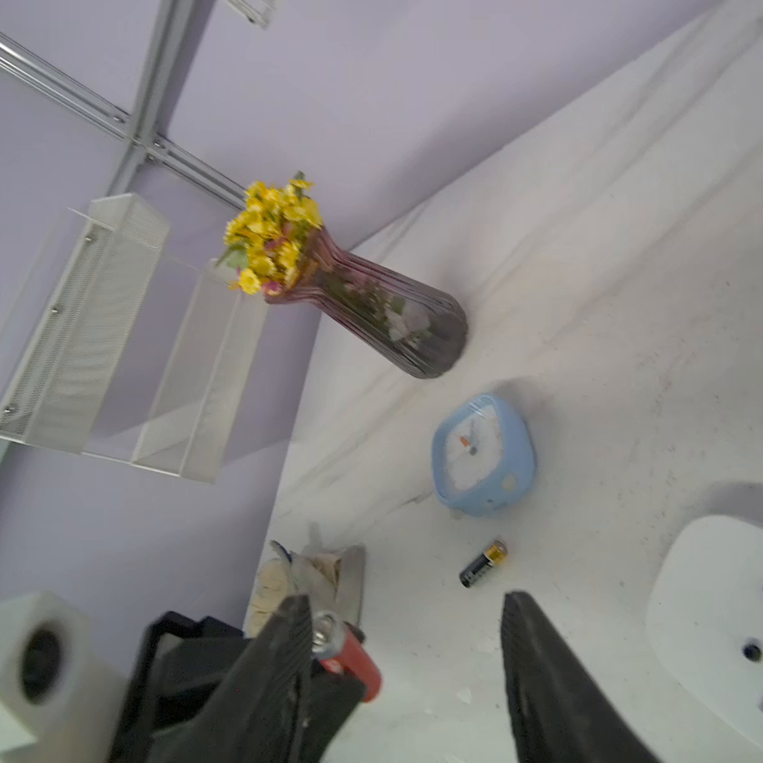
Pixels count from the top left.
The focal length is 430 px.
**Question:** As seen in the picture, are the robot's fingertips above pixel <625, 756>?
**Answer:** Yes.

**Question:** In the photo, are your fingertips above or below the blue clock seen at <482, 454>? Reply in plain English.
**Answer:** The fingertips appear below the blue clock seen at <482, 454> in the photo.

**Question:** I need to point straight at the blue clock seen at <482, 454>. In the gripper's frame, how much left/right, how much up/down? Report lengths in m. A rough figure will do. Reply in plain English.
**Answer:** To line the gripper up with the blue clock seen at <482, 454> in its own frame, it should move 0.07 metres right and 0.15 metres down.

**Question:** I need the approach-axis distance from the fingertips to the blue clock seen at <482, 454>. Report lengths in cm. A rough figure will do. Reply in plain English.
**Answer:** The approach-axis offset between the TCP and the blue clock seen at <482, 454> is 25 centimetres.

